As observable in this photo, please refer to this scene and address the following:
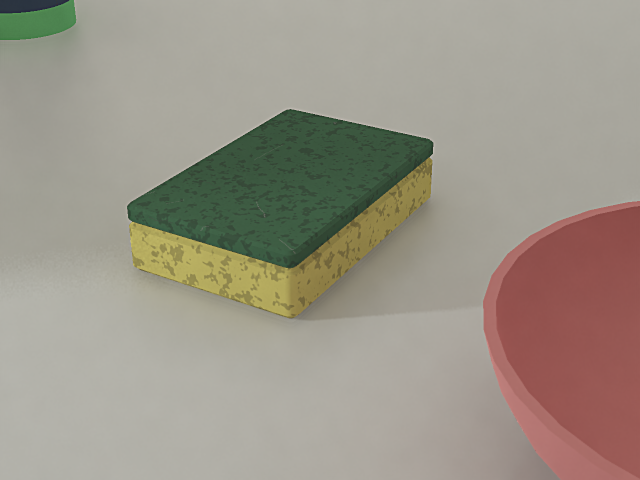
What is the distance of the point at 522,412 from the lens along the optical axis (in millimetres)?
213

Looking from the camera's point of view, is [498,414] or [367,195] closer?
[498,414]

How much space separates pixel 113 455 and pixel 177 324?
0.06 metres

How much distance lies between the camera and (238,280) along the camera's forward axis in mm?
318

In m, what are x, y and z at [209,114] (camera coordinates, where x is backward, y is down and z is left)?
(-0.466, -0.057, 0.050)

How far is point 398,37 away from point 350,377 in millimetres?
317

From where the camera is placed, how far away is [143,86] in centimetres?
49.9

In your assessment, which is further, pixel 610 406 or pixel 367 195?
pixel 367 195

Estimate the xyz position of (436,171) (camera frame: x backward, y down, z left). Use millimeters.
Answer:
(-411, -28, -47)

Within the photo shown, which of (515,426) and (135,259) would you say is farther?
(135,259)

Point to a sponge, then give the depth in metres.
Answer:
(281, 209), 0.327 metres

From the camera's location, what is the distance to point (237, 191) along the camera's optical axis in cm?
33.9

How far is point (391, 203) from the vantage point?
0.35 m

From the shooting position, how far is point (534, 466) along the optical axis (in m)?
0.26

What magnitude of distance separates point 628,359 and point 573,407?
3.0 centimetres

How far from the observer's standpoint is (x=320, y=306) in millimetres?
322

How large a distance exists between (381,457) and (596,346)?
0.223ft

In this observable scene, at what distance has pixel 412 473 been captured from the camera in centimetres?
25.4
